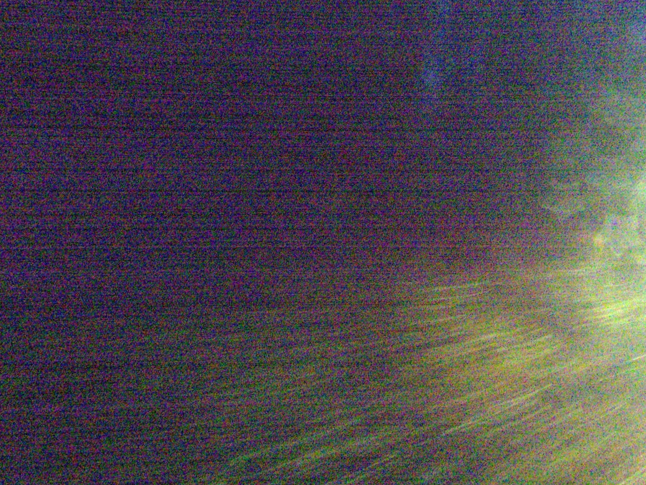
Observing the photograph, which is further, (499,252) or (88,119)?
(88,119)

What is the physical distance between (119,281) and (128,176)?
6.75 feet

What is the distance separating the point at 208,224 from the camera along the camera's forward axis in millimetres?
4310

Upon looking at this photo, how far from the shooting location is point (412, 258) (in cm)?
482

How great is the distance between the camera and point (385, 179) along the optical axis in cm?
727

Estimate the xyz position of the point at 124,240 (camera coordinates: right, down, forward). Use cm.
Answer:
(-136, -2, 381)

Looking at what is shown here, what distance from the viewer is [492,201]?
705 centimetres

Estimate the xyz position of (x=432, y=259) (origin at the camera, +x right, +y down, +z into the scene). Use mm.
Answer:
(1021, 155, 4878)

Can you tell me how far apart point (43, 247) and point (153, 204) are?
3.18ft

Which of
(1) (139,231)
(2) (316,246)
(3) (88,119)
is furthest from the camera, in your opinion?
(3) (88,119)

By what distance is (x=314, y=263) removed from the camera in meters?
4.27

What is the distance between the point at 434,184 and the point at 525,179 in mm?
3018

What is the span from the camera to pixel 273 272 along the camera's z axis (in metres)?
3.94

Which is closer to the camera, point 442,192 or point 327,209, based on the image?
point 327,209

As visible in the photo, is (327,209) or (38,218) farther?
(327,209)

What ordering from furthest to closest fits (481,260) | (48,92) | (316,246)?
(48,92) → (481,260) → (316,246)

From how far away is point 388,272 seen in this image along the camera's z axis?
4.50 meters

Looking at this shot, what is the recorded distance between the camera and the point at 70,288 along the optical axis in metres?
3.28

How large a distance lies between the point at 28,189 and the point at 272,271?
6.63ft

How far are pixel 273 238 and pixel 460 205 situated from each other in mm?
3012

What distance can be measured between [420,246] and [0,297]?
11.0ft

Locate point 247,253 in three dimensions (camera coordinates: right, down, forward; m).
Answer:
(-0.56, 0.08, 4.08)

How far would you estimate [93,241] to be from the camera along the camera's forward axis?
371cm
